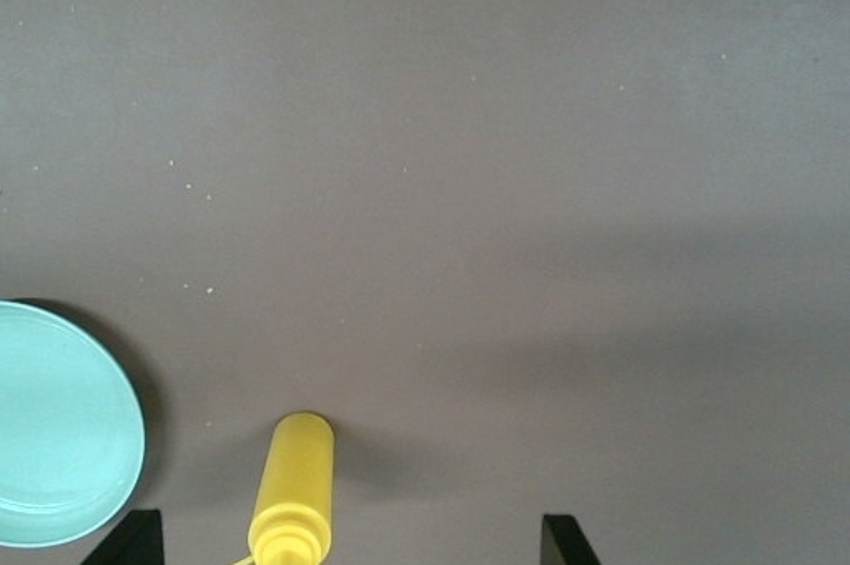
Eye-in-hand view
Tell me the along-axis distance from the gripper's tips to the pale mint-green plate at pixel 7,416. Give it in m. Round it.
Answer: roughly 0.33 metres
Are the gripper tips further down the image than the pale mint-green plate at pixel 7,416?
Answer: yes
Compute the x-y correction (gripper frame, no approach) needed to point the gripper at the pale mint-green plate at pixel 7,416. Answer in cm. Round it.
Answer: left 29 centimetres, down 7 centimetres
